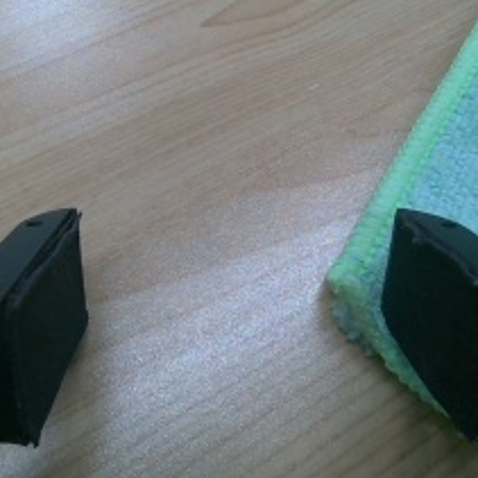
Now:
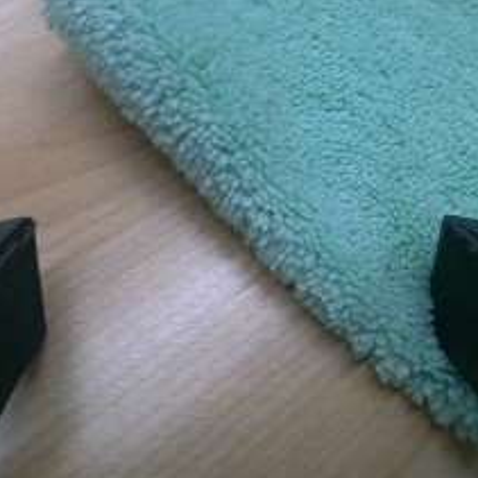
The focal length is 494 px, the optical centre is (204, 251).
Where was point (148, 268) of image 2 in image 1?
hidden
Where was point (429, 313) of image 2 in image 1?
moved
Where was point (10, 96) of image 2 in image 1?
[316, 88]
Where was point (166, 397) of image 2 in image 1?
out of view
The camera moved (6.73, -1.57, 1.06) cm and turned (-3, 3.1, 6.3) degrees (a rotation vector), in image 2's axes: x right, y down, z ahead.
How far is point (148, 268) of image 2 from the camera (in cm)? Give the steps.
Match in image 1: hidden, so can't triangulate
Estimated depth ≈ 10.6 cm
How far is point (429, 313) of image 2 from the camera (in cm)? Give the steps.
Match in image 1: it moved, so can't triangulate
Estimated depth ≈ 8.9 cm
